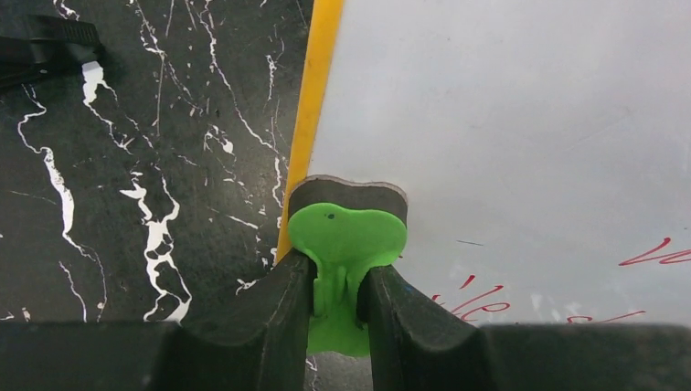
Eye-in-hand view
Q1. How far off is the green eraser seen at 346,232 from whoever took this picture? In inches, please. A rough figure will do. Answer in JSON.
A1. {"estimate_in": 5}

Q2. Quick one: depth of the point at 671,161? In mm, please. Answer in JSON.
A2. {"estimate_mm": 114}

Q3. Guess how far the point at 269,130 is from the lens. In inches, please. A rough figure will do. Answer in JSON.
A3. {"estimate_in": 9}

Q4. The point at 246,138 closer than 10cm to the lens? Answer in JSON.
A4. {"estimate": false}

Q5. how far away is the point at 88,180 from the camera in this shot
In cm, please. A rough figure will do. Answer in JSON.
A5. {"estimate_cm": 22}

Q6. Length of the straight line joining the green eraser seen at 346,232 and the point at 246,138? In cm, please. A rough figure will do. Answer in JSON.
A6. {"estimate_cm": 14}

